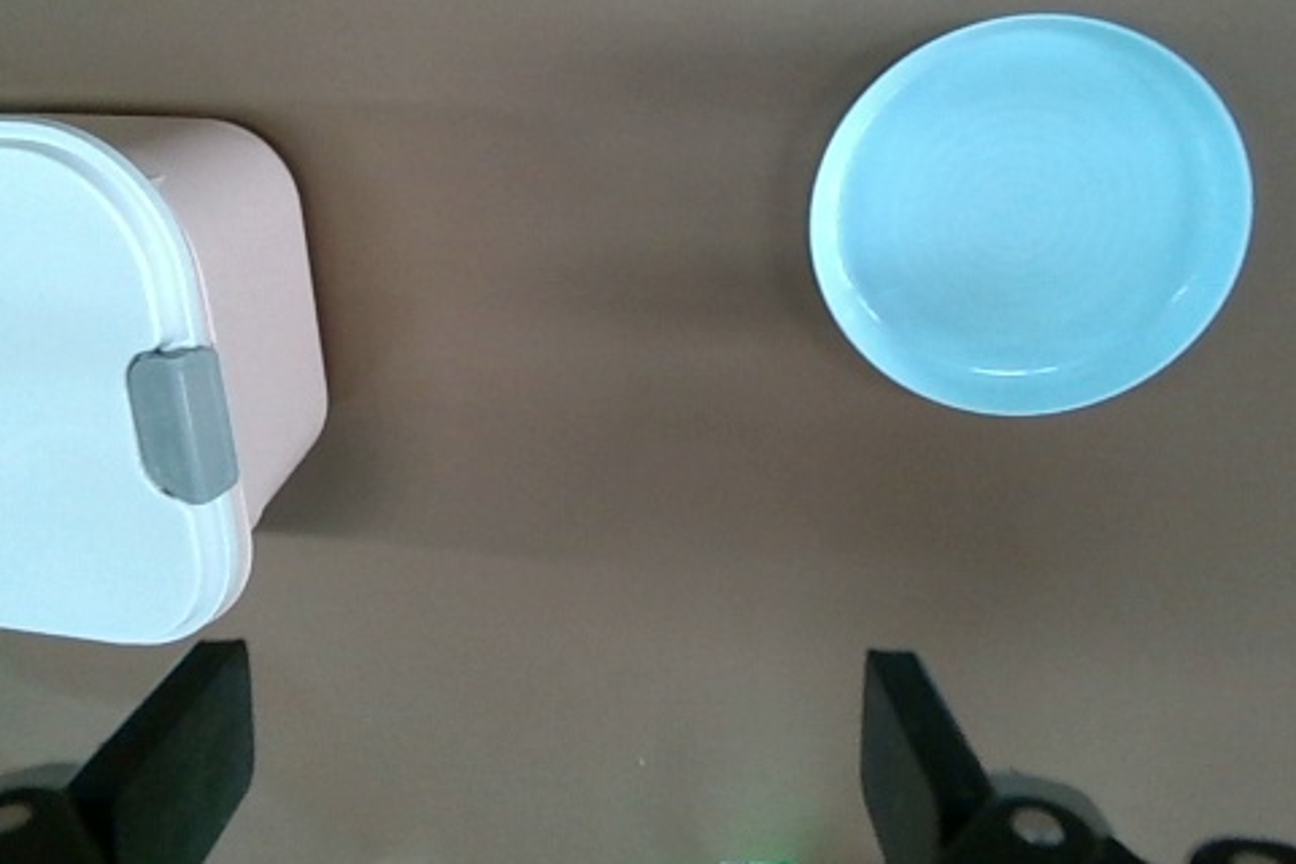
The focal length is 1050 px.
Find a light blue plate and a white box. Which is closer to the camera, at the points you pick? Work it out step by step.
Light blue plate: pixel (1035, 206), depth ≈ 46.8 cm
White box: pixel (44, 357), depth ≈ 41.8 cm
Depths: 41.8 < 46.8
Answer: white box
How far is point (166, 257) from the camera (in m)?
0.396
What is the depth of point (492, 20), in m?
0.491
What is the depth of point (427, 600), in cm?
62.8
